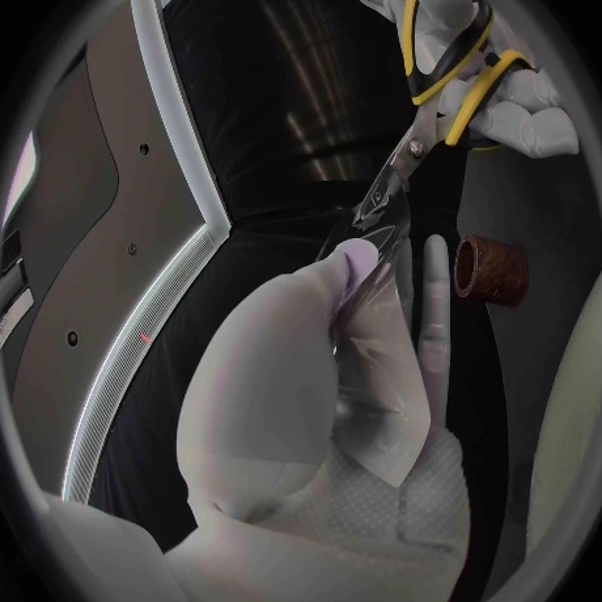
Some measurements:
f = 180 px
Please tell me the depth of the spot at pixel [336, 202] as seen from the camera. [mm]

980 mm

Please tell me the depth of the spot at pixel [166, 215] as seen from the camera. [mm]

903 mm

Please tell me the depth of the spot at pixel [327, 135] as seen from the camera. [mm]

730 mm

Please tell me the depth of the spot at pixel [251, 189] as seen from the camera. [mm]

1060 mm

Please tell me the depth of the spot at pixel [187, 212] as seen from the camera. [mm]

1015 mm

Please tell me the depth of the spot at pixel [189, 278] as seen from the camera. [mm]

1149 mm

